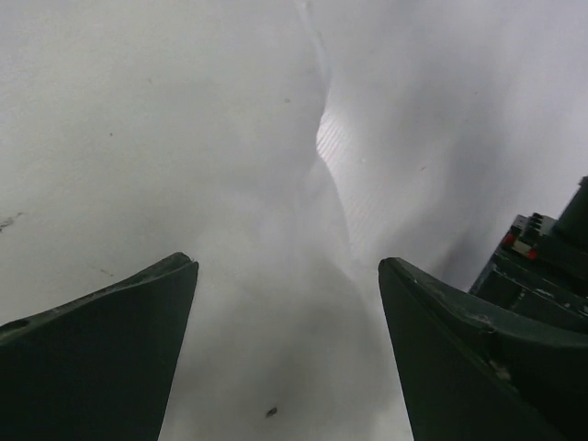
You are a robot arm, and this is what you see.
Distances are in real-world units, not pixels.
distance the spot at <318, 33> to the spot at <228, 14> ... 8 centimeters
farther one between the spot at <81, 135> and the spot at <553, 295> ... the spot at <81, 135>
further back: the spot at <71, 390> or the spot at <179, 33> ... the spot at <179, 33>
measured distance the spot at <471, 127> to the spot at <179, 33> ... 28 centimeters
